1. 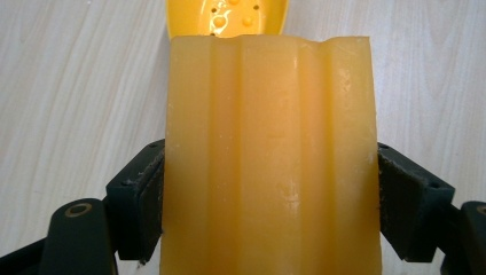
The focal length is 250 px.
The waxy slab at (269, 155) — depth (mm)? 76 mm
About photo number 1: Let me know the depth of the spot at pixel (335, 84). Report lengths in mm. 79 mm
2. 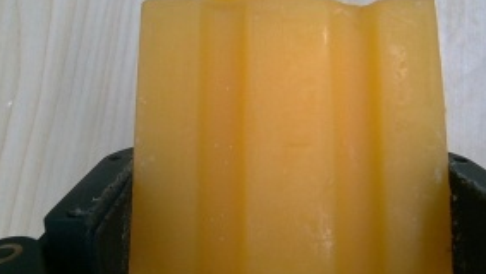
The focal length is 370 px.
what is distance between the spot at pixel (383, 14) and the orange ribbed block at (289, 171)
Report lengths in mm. 40 mm
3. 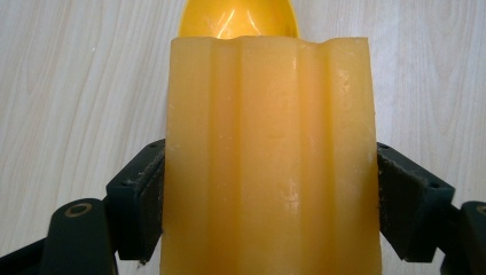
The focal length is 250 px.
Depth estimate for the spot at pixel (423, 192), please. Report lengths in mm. 64 mm
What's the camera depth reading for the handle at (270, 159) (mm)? 75 mm
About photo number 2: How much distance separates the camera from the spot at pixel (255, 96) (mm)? 78 mm
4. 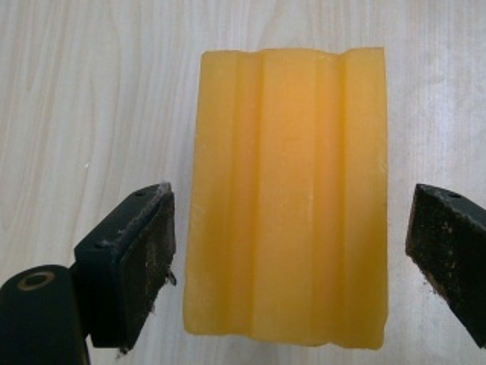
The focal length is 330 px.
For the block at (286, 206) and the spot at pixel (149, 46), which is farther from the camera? The spot at pixel (149, 46)
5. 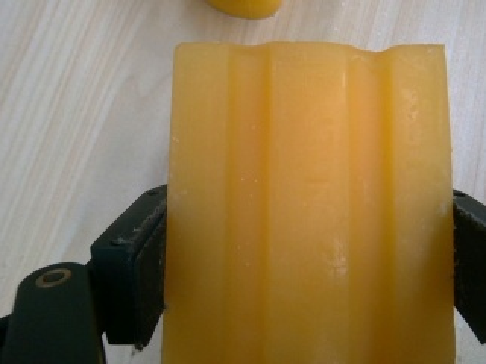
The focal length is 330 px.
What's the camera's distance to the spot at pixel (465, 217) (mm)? 72 mm
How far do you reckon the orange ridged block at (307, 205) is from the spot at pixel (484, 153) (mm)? 123 mm
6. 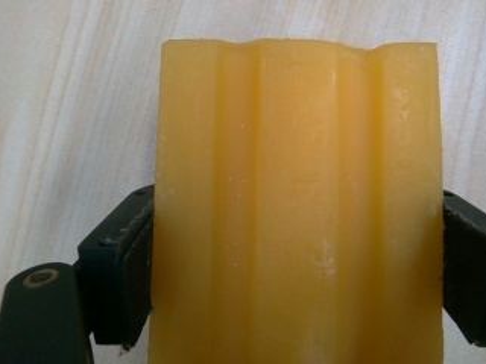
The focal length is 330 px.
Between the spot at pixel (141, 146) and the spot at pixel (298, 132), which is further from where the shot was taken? The spot at pixel (141, 146)
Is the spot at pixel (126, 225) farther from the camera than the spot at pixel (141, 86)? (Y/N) N
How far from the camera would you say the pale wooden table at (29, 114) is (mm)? 121 mm
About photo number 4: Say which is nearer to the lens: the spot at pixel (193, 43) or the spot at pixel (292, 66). The spot at pixel (292, 66)
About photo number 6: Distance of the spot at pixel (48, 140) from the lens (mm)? 120 mm
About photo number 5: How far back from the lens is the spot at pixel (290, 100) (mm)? 76 mm
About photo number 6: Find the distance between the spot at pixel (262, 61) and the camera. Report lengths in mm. 76 mm
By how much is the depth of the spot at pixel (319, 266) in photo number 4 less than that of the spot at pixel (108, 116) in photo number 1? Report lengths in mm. 97 mm
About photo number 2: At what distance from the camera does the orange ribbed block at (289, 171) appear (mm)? 75 mm
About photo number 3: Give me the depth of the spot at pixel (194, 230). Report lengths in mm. 76 mm
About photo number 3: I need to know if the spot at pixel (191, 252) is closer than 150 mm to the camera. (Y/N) Y
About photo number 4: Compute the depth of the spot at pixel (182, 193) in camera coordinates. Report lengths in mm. 214 mm
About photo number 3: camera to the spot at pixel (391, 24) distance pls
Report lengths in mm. 205 mm
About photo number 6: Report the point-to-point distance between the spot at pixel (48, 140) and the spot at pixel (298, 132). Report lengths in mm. 94 mm
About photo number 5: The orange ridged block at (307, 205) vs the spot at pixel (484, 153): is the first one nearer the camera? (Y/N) Y
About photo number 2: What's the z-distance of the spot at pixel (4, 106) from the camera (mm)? 208 mm
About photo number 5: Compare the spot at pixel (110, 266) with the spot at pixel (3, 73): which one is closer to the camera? The spot at pixel (110, 266)
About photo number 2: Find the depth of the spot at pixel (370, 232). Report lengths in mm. 76 mm
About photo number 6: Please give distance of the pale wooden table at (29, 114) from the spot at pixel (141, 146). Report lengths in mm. 43 mm
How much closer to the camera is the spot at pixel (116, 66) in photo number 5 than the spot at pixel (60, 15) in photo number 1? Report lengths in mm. 52 mm
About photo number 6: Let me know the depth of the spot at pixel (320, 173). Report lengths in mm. 74 mm
